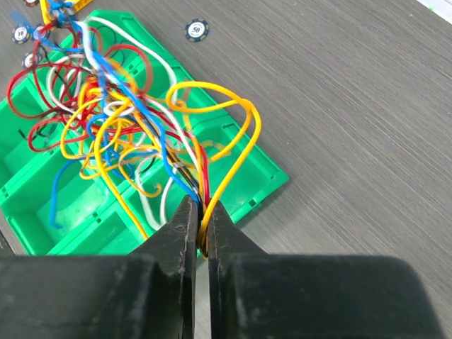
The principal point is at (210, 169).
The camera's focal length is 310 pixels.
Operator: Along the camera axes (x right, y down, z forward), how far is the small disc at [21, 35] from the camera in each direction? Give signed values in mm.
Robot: (-357, -254, 574)
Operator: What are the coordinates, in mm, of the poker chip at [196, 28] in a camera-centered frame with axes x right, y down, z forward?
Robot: (-22, -227, 492)
